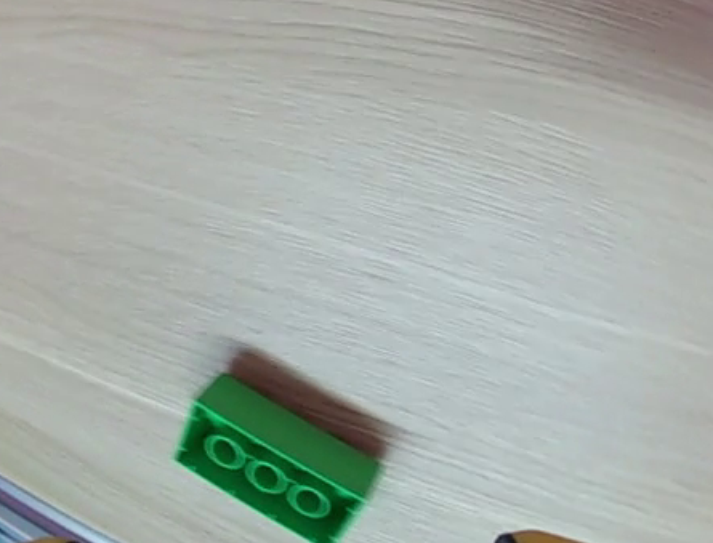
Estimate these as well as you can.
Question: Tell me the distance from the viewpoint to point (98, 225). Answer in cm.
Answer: Looks like 22 centimeters.

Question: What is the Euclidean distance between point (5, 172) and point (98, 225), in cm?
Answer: Looks like 5 centimeters.

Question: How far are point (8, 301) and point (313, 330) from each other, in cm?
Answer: I get 14 centimeters.

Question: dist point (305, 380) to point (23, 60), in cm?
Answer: I get 15 centimeters.

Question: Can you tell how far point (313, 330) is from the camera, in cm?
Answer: That's 21 centimeters.

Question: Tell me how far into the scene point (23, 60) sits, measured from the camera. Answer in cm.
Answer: About 21 centimeters.

